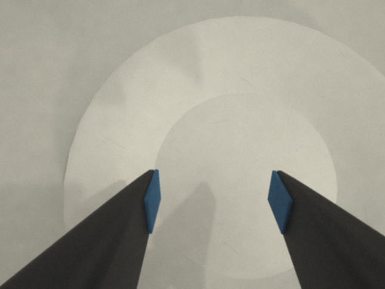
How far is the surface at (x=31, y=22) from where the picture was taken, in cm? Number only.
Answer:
18.1
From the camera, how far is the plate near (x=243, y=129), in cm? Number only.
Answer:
14.9
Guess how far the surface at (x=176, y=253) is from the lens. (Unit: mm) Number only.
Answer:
134
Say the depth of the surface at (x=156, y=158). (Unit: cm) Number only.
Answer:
14.8
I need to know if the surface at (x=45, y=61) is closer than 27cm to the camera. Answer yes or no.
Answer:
yes
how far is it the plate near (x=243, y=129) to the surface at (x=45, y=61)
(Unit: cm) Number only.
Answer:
15.5
